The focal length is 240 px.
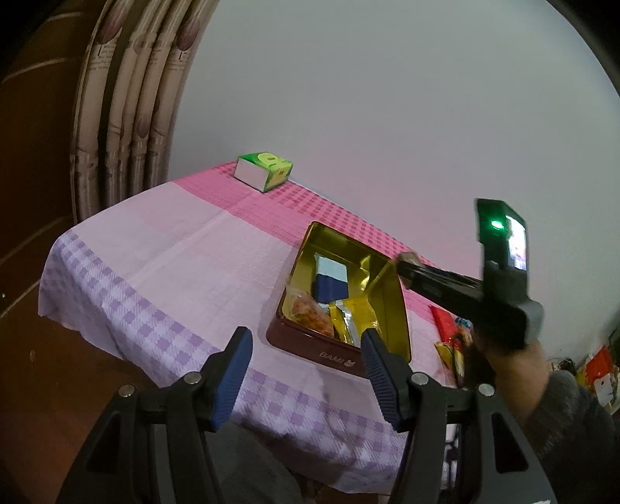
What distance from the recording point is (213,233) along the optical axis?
14.24 inches

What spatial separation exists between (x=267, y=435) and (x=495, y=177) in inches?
29.74

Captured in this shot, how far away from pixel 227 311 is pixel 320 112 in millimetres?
562

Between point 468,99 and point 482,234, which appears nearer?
point 482,234

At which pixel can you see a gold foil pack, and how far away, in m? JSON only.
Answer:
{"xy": [356, 315], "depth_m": 0.312}

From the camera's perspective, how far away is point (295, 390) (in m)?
0.229

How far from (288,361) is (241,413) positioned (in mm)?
84

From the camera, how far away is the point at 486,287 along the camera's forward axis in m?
0.145

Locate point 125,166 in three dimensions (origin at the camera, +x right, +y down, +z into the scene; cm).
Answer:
(-64.2, -36.1, 61.0)

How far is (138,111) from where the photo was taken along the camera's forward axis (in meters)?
0.517

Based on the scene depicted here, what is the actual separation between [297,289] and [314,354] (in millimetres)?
77

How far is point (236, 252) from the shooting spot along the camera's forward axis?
351 mm

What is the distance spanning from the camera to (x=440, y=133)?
18.66 inches

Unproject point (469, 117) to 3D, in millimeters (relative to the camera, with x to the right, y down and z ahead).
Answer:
(430, -394, 419)

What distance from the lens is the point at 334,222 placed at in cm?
56.6

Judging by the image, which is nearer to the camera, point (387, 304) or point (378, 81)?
point (387, 304)

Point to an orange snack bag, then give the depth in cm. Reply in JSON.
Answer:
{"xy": [310, 314], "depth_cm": 26.1}

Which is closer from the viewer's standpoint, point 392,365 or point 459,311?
point 392,365

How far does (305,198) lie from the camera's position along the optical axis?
610 mm
